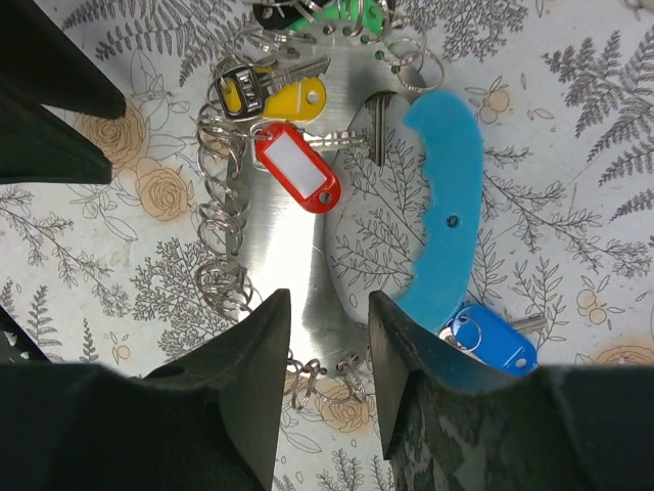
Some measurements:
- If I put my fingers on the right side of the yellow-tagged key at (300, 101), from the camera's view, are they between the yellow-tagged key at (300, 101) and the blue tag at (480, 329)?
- yes
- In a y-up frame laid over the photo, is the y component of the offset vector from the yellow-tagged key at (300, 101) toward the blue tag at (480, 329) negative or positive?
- negative
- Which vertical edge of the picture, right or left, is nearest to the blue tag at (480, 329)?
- right
